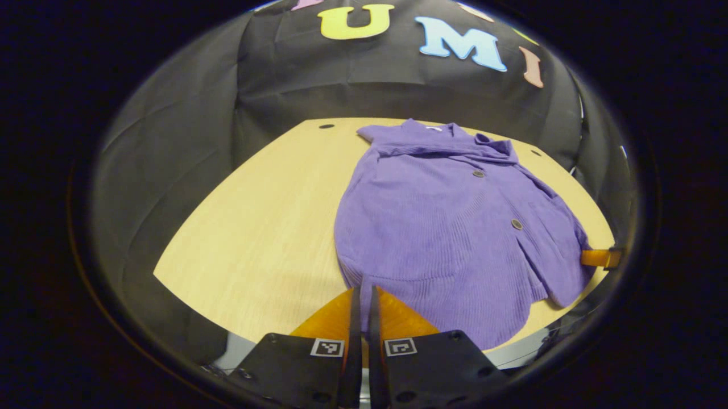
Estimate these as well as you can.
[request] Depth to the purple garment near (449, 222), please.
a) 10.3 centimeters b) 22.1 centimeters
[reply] b
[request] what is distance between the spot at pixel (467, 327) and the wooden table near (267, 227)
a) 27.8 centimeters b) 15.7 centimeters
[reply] a
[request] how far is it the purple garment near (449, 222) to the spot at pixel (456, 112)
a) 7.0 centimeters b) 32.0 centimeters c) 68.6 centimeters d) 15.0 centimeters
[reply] c
